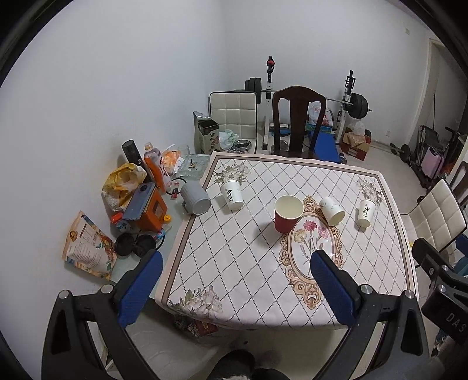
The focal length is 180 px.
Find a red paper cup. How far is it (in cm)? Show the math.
Pixel: (288, 214)
Edges: (274, 206), (297, 220)
Size in the image = sqrt((297 - 274)^2 + (220 - 206)^2) = 27 px
Actual size ≈ 7.6 cm
Depth = focal length * actual size / size in the image = 180 * 7.6 / 27 = 50.7 cm
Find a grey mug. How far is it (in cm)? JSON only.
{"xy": [195, 199], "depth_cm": 57.4}
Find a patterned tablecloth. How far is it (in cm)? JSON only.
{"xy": [240, 263], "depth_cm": 49.9}
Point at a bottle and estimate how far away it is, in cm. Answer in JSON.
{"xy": [158, 168], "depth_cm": 61.8}
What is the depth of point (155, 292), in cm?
44.1
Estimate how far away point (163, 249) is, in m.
0.544
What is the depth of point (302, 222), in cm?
57.5
